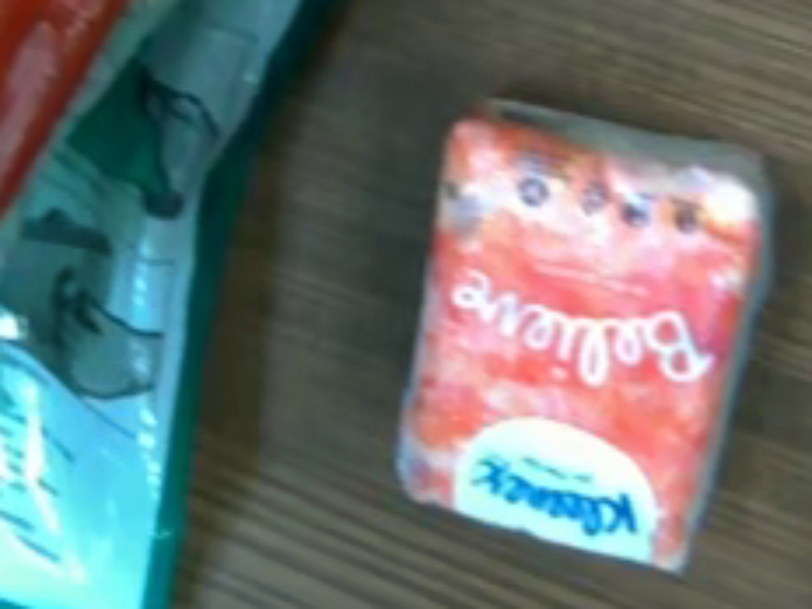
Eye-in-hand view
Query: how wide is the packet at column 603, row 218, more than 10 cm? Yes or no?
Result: No.
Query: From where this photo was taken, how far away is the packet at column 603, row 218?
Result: 18.5 cm.
